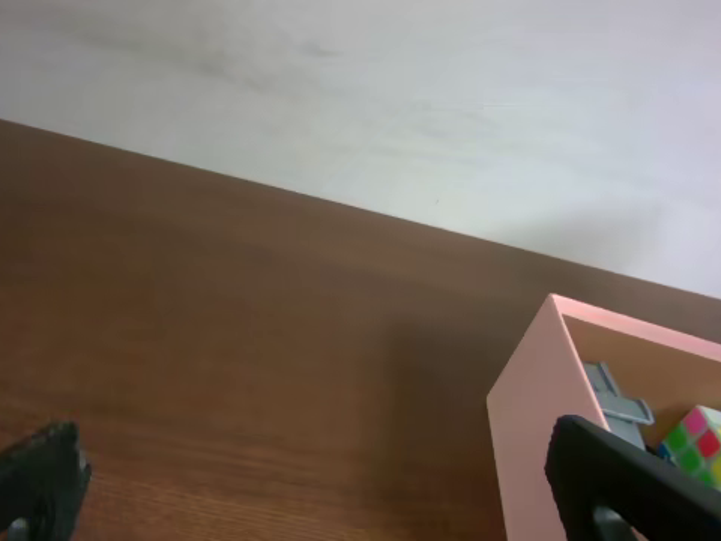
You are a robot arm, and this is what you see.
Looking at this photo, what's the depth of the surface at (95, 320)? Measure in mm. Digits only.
335
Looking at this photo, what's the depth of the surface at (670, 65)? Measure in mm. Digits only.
554
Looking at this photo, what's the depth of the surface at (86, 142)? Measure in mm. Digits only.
577
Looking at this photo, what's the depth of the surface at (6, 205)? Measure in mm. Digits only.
421
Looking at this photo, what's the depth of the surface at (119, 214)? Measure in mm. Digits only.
462
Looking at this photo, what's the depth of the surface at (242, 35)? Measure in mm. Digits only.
529
